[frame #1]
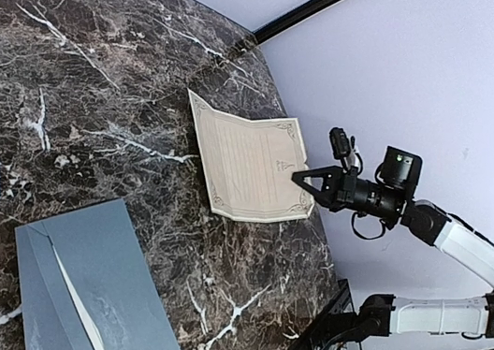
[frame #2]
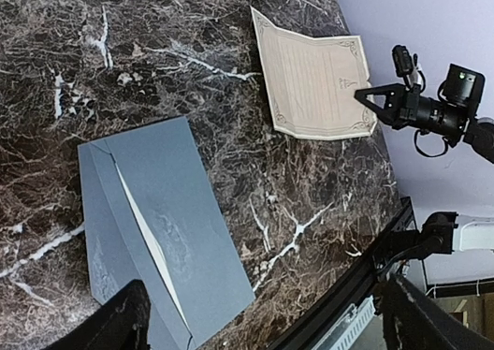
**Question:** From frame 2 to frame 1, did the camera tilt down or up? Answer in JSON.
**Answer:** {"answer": "up"}

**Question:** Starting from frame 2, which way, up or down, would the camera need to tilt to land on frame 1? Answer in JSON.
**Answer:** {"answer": "up"}

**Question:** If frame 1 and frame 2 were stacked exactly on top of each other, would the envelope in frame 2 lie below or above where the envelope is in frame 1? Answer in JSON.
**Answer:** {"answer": "above"}

